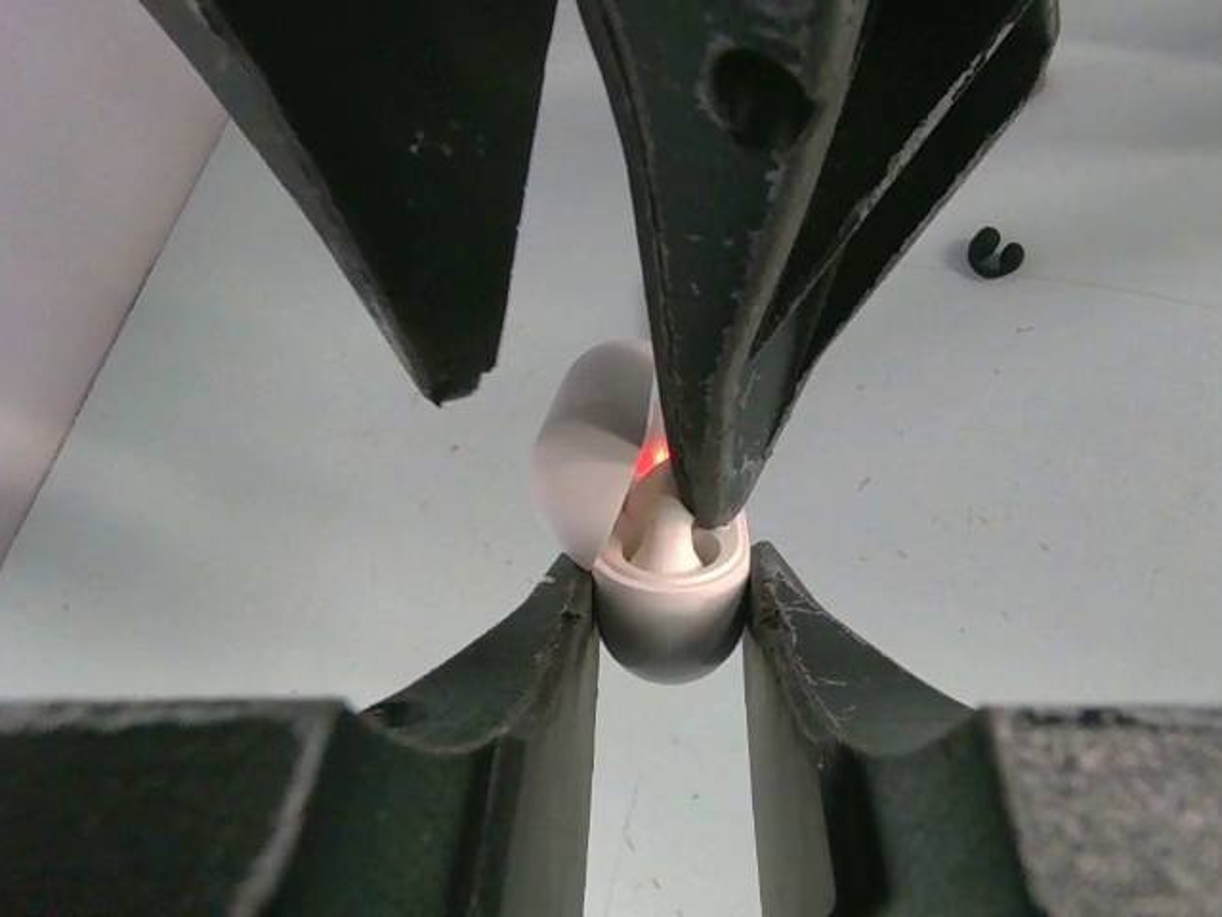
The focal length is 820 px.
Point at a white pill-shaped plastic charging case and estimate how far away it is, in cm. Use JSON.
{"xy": [669, 564], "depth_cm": 11.9}
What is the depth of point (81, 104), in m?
0.46
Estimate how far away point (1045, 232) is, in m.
0.41
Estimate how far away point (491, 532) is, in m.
0.42
